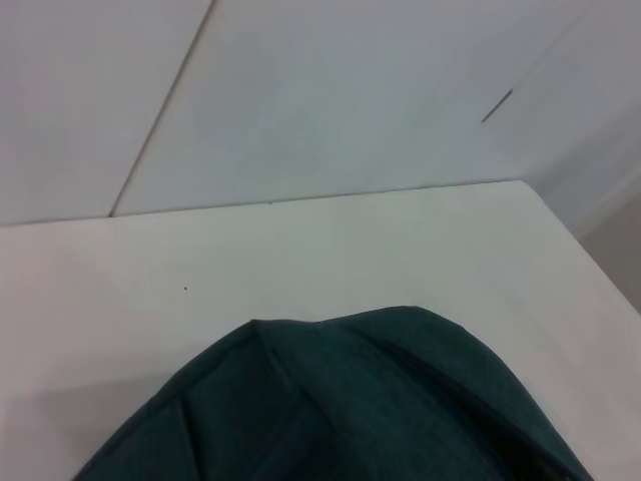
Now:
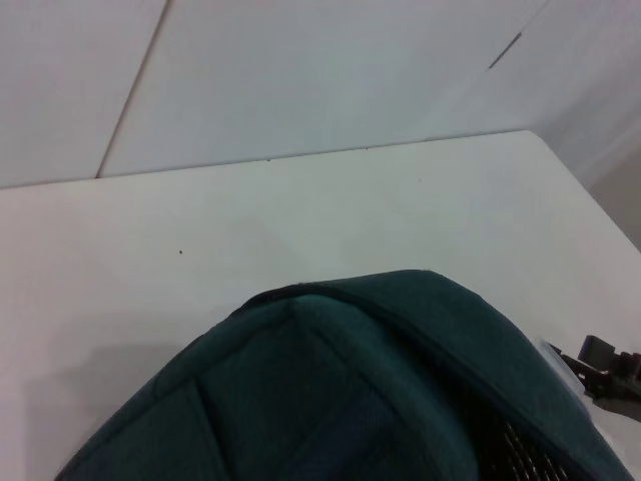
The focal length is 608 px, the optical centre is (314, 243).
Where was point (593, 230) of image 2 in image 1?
[583, 279]
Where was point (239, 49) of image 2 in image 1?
[248, 102]
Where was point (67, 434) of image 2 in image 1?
[73, 459]
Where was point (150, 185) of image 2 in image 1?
[159, 225]
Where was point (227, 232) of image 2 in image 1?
[230, 271]
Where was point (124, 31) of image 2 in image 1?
[145, 85]
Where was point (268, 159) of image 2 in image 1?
[271, 202]
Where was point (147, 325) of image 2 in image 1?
[152, 357]
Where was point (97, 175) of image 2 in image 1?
[110, 214]
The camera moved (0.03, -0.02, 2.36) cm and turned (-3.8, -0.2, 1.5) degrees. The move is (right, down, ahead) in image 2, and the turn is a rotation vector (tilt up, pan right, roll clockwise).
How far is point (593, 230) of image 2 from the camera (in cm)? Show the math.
In image 1: (583, 279)
Lens distortion: small
Without the rotation = (583, 279) rotated by (3.8, 0.2, -1.5) degrees = (586, 232)
Parallax in x = 586 - 593 = -7 px, too small to triangulate
Estimated depth: about 76.3 cm
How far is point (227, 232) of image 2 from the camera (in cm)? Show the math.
In image 1: (230, 271)
Lens distortion: small
Without the rotation = (230, 271) rotated by (3.8, 0.2, -1.5) degrees = (232, 233)
Parallax in x = 232 - 227 = 5 px, too small to triangulate
Estimated depth: about 44.4 cm
